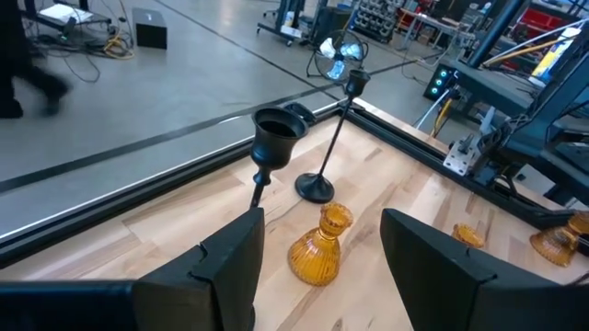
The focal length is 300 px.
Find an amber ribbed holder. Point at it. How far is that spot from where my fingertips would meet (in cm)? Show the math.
Where the fingertips would meet: at (324, 220), depth ~ 11.0 cm
Amber ribbed holder: at (314, 252), depth ~ 35.9 cm
Forward = object depth - fingertip depth = 35.9 - 11.0 = 24.9 cm
Right of the fingertips ~ 1.1 cm
Down from the fingertips ~ 8.2 cm
Distance = sqrt(forward**2 + right**2 + down**2) = sqrt(24.9**2 + 1.1**2 + 8.2**2) = 26.2 cm
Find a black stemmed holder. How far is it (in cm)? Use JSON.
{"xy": [314, 187], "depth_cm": 48.7}
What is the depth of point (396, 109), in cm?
310.8
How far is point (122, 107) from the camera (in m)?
1.978
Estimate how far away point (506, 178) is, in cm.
64.5
